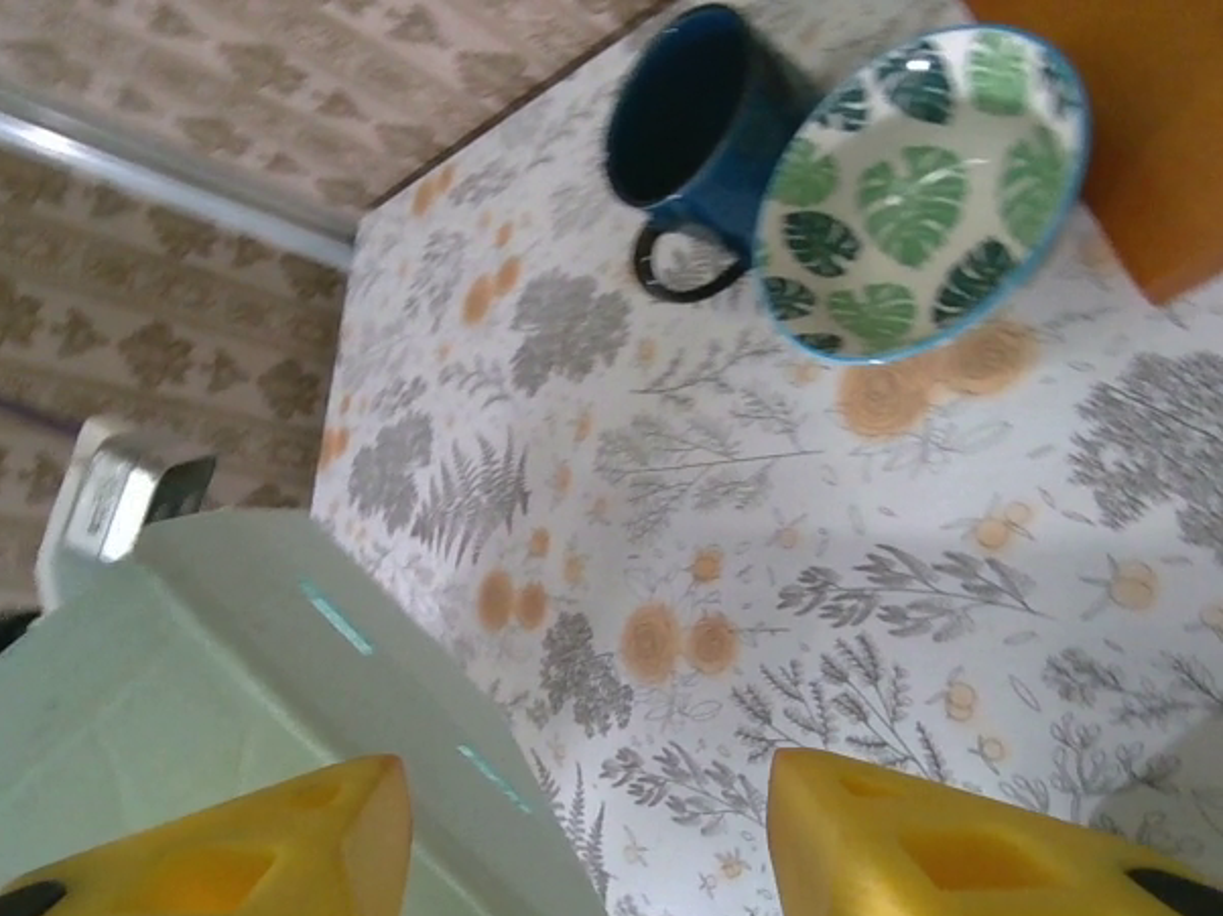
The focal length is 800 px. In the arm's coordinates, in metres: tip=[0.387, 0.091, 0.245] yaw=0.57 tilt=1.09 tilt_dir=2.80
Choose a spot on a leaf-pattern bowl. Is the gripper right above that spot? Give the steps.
Leaf-pattern bowl: pixel (919, 193)
Where the gripper would land: (1174, 766)
Gap right in the picture ≈ -0.033 m
Gap up in the picture ≈ 0.222 m
Picture right, in the arm's axes = (cos(yaw), sin(yaw)) = (cos(0.57), sin(0.57)) = (0.842, 0.540)
Picture up, in the arm's axes = (-sin(yaw), cos(yaw)) = (-0.540, 0.842)
Move = gap right × picture right + gap up × picture up = -0.033 × (0.842, 0.540) + 0.222 × (-0.540, 0.842) = (-0.148, 0.169) m
New position = tip + move = (0.387, 0.091) + (-0.148, 0.169) = (0.239, 0.260) m
Length of the move = √((-0.148)² + 0.169²) = 0.225 m
Lined up (within 0.02 m)? 0.225 ≥ 0.02, so no
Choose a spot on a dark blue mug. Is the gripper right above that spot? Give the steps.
Dark blue mug: pixel (705, 122)
Where the gripper would land: (1174, 766)
Gap right in the picture ≈ -0.111 m
Gap up in the picture ≈ 0.294 m
Picture right, in the arm's axes = (cos(yaw), sin(yaw)) = (cos(0.57), sin(0.57)) = (0.842, 0.540)
Picture up, in the arm's axes = (-sin(yaw), cos(yaw)) = (-0.540, 0.842)
Move = gap right × picture right + gap up × picture up = -0.111 × (0.842, 0.540) + 0.294 × (-0.540, 0.842) = (-0.252, 0.188) m
New position = tip + move = (0.387, 0.091) + (-0.252, 0.188) = (0.135, 0.279) m
Length of the move = √((-0.252)² + 0.188²) = 0.314 m
Lined up (within 0.02 m)? 0.314 ≥ 0.02, so no
